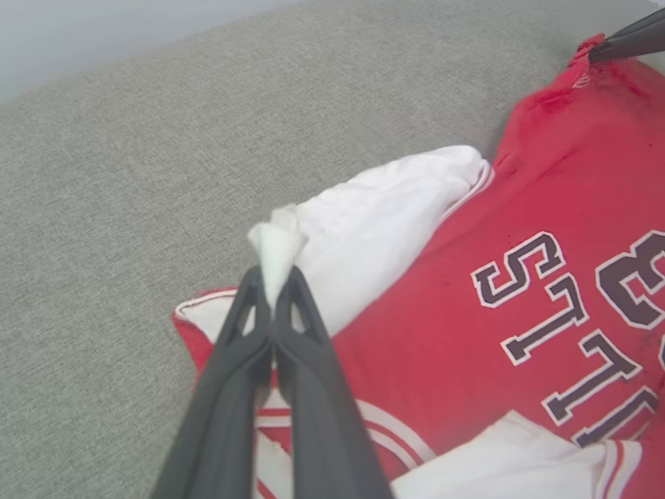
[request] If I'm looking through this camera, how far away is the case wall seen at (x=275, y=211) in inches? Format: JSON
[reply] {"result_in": null}
[request] Depth order question: does the garment seen at (x=608, y=207) come after pixel (x=611, y=488) going away from the camera? Format: JSON
[reply] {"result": true}
[request] For this image, determine the depth of pixel (x=325, y=2). Give it in inches. Format: JSON
[reply] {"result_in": 16}
